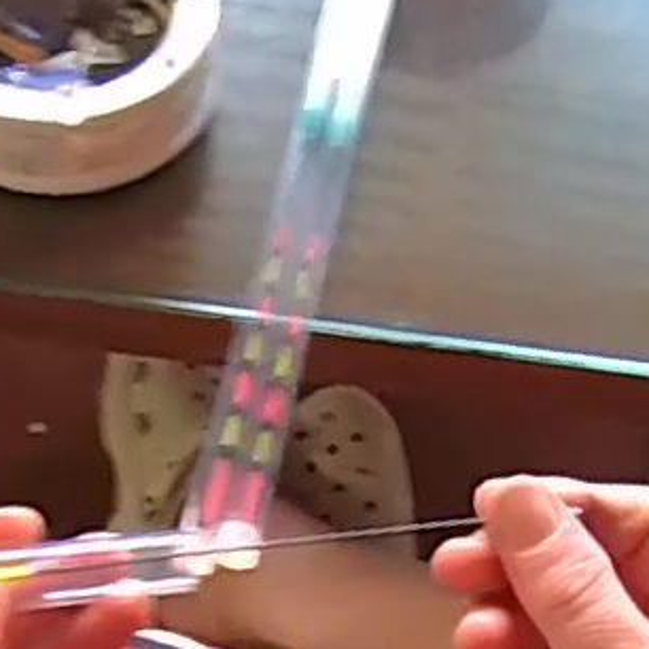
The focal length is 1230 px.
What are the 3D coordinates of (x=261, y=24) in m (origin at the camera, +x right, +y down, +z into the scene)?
(-0.032, -0.153, 0.621)

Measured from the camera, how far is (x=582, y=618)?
11.05 inches

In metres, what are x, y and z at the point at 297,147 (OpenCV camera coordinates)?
(-0.012, -0.083, 0.572)

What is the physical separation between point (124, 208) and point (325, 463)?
0.897 feet

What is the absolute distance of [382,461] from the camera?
0.80 m

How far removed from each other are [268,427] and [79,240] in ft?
0.51

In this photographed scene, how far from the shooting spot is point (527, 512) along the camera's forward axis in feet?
0.95

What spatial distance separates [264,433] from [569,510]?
0.21m

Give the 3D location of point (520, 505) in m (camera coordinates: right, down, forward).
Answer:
(0.046, 0.043, 0.291)

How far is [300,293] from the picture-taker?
53.0 centimetres

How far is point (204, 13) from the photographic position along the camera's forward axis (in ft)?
1.81

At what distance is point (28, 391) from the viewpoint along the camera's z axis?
2.909 feet

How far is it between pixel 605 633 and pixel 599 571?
0.047ft

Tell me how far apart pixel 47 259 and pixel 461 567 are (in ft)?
1.11

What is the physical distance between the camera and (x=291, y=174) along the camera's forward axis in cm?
56.1

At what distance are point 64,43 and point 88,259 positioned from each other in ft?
0.34

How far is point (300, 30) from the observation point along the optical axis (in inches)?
24.28

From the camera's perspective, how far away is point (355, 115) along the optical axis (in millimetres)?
575
